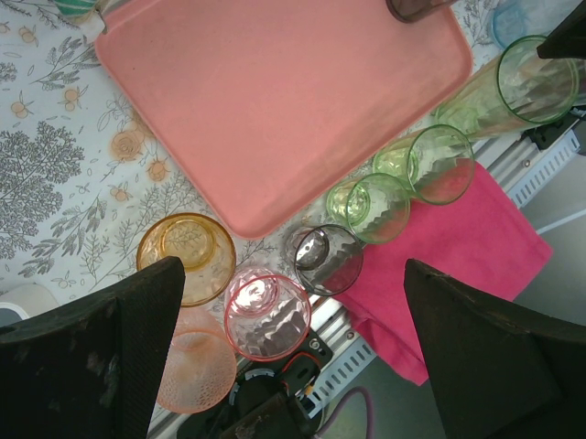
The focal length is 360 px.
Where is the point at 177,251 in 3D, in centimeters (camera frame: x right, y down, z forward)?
(-12.2, 3.4, 38.9)

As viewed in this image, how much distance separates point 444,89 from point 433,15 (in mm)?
91

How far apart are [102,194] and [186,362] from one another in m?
0.189

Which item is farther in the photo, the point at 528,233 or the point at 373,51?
the point at 528,233

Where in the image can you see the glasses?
(439, 165)

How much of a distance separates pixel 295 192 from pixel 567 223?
0.443m

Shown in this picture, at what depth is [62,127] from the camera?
1.145 ft

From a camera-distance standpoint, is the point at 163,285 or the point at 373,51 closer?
the point at 163,285

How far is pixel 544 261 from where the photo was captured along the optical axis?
0.472 metres

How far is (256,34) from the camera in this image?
1.272 ft

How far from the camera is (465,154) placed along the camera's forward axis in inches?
15.01

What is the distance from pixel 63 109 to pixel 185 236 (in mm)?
172

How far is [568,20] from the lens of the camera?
30.4cm

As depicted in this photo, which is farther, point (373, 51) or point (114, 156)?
point (373, 51)

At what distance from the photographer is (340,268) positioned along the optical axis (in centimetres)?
39.8

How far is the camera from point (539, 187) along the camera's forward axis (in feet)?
1.722

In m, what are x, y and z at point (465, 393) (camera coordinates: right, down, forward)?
(0.047, 0.046, 0.095)

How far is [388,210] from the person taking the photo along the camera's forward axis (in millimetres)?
392
